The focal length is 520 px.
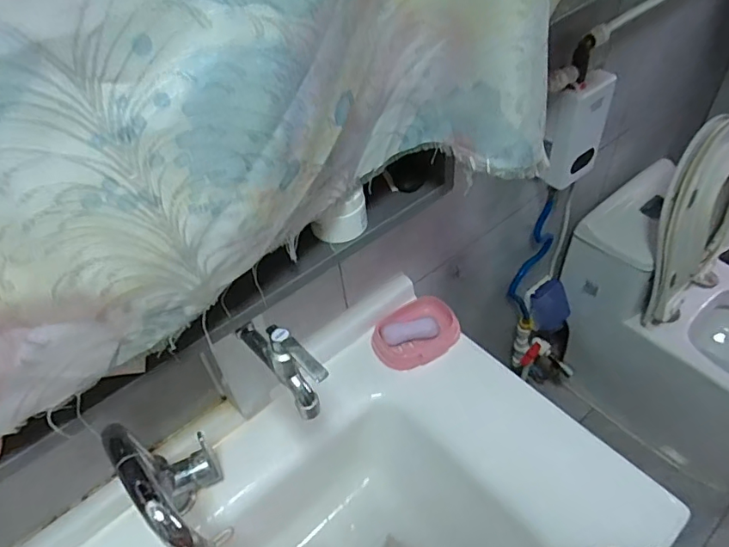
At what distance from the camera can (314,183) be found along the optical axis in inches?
16.68

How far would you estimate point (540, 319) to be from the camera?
4.443 ft

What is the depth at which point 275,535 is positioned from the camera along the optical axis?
2.397 feet

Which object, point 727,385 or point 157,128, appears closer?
point 157,128

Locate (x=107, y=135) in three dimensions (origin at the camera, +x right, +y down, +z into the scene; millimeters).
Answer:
(-150, -81, 309)

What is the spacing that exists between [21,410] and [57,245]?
128 mm

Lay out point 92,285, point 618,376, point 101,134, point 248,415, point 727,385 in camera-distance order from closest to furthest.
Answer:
point 101,134 → point 92,285 → point 248,415 → point 727,385 → point 618,376

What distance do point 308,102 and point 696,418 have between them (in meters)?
1.334

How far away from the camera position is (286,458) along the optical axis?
733mm

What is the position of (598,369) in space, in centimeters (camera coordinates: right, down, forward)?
(63.9, 26.1, 140.3)

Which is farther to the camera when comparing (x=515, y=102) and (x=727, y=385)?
(x=727, y=385)

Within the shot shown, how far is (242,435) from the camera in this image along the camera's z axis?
707mm

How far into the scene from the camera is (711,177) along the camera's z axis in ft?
3.583

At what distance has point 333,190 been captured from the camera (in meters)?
0.470

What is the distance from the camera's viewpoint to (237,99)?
32.6 centimetres

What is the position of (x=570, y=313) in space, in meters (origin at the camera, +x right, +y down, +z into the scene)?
(0.542, 0.105, 1.355)

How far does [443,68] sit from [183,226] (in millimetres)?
258

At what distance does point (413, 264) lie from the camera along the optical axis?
89.1 cm

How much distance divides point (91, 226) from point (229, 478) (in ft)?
1.574

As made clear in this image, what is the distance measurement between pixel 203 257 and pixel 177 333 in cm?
7.5

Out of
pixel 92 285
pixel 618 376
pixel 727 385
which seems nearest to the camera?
pixel 92 285

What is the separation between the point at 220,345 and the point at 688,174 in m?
1.010
